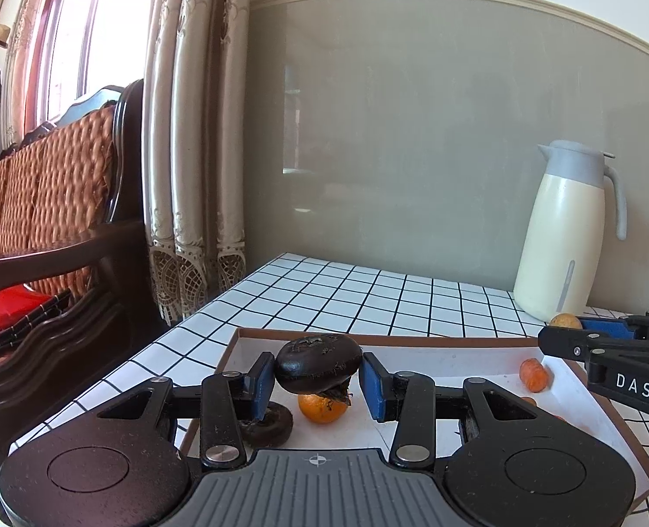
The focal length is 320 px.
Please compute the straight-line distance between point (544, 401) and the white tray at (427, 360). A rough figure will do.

Around 5 inches.

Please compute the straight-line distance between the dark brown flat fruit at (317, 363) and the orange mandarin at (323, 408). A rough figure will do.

Around 5 inches.

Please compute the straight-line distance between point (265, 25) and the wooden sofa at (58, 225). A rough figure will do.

Around 27 inches.

